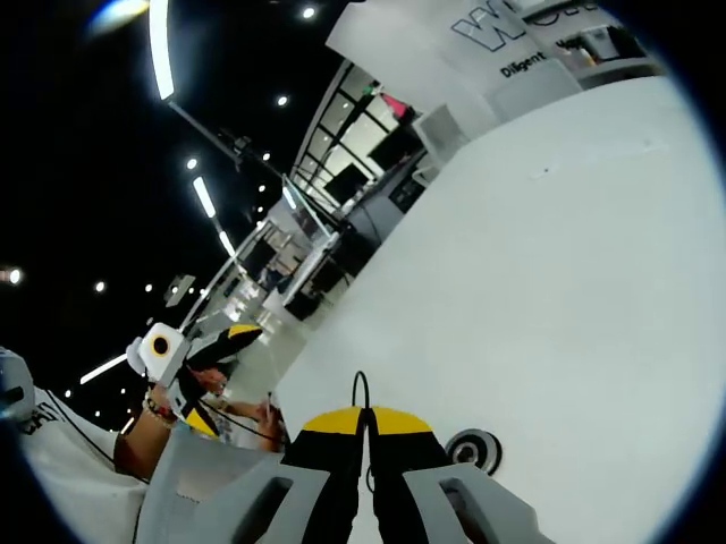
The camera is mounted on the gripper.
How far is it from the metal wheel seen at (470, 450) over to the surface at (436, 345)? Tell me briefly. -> Somewhere around 14 centimetres.
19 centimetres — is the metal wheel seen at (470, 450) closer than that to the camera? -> yes
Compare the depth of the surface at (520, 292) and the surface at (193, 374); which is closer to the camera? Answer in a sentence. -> The surface at (520, 292) is closest.
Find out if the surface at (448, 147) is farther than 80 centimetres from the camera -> yes
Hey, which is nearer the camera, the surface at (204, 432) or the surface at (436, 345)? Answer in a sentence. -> The surface at (204, 432) is nearer.
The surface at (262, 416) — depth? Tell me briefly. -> Estimated at 63 centimetres.
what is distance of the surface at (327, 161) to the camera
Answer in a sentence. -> I'd estimate 397 centimetres.
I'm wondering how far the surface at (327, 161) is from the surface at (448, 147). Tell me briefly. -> ~320 centimetres
